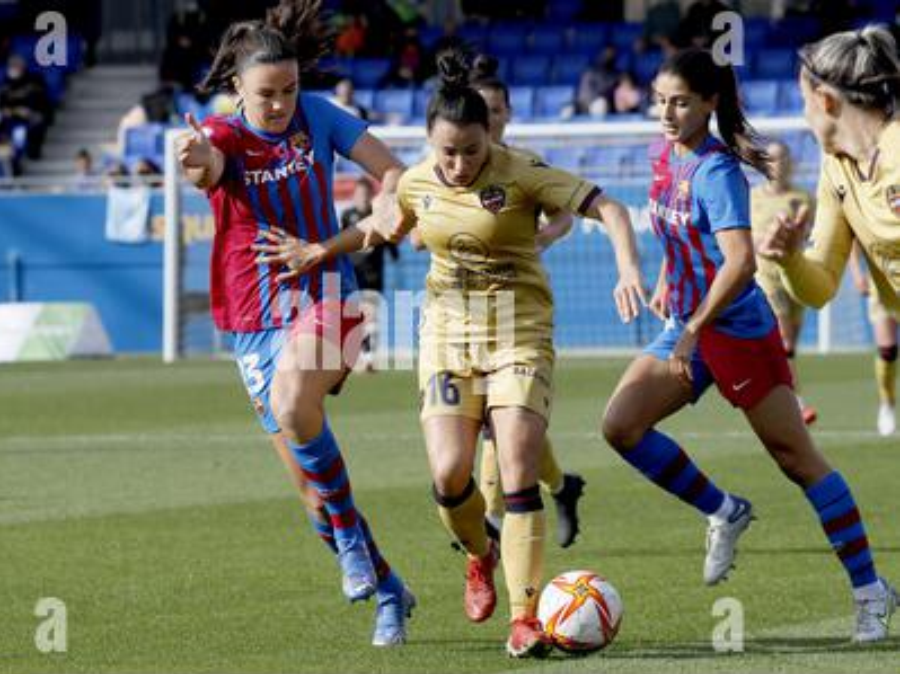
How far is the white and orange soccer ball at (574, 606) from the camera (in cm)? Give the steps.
Edges: (536, 612), (624, 612)
Real size: about 27.9 cm
Size in the image = 624 - 536 = 88 px
Focal length: about 2450 px
Depth = focal length * real size / size in the image = 2450 * 27.9 / 88 = 776.8 cm
